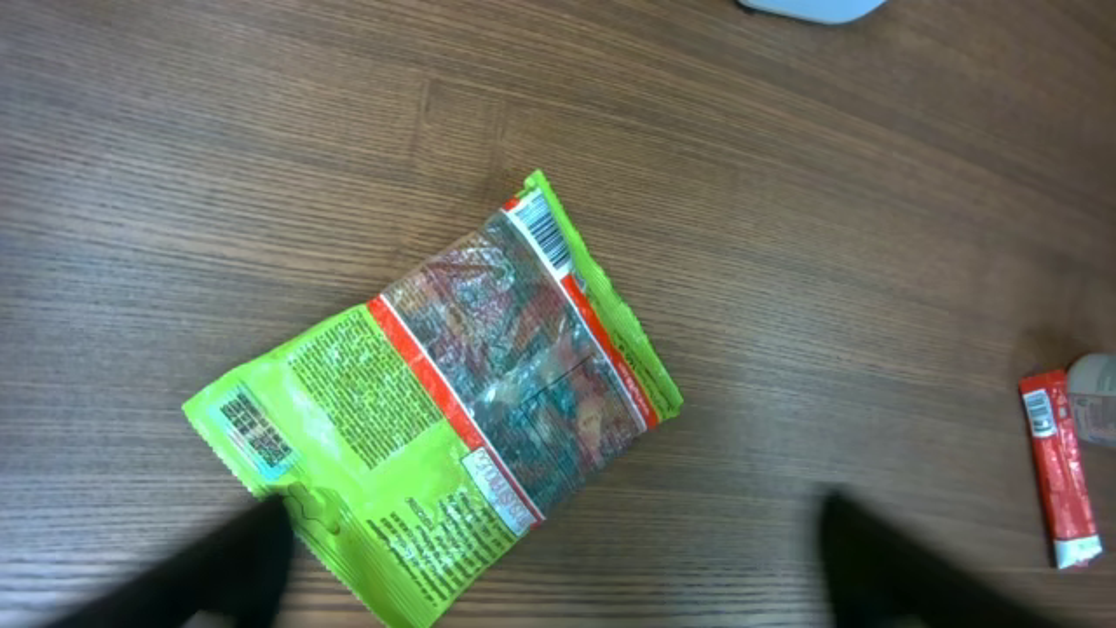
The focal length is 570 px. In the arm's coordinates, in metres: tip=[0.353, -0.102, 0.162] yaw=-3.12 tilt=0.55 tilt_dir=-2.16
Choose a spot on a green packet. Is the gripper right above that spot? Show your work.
Green packet: pixel (431, 417)
Going straight down, the gripper lands at: (436, 387)
Offset right in the picture ≈ -0.002 m
Offset up in the picture ≈ -0.014 m
Picture right, in the arm's axes = (cos(yaw), sin(yaw)) = (cos(-3.12), sin(-3.12)) = (-1.000, -0.022)
Picture up, in the arm's axes = (-sin(yaw), cos(yaw)) = (0.022, -1.000)
Move = offset right * picture right + offset up * picture up = -0.002 * (-1.000, -0.022) + (-0.014) * (0.022, -1.000) = (0.002, 0.014) m
New position = tip + move = (0.353, -0.102) + (0.002, 0.014) = (0.355, -0.088) m
Distance to move = sqrt(0.002^2 + 0.014^2) = 0.014 m
Lined up (within 0.02 m)? 0.014 < 0.02, so yes
